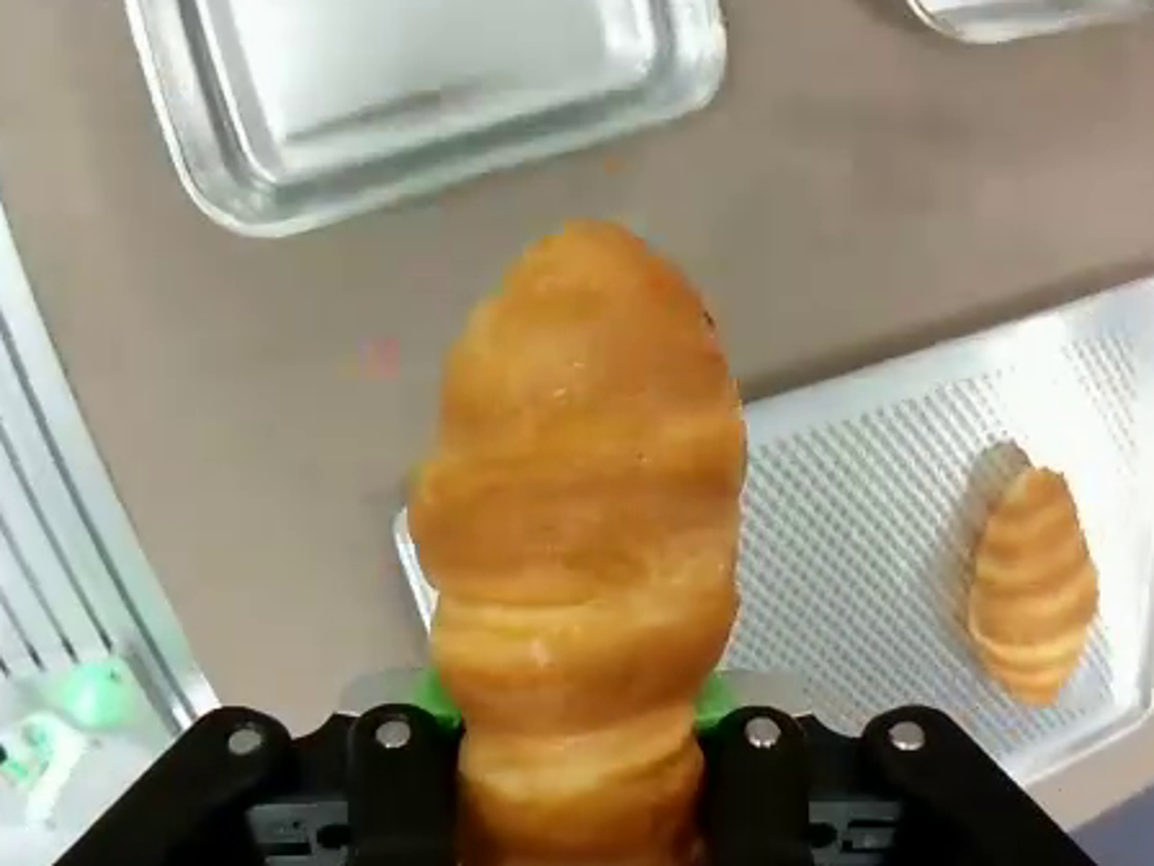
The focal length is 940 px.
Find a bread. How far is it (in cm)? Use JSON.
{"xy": [578, 490], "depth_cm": 10.0}
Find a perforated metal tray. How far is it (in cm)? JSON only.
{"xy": [882, 465], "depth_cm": 41.6}
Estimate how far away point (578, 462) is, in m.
0.10
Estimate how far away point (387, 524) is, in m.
0.39
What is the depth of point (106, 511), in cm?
51.0
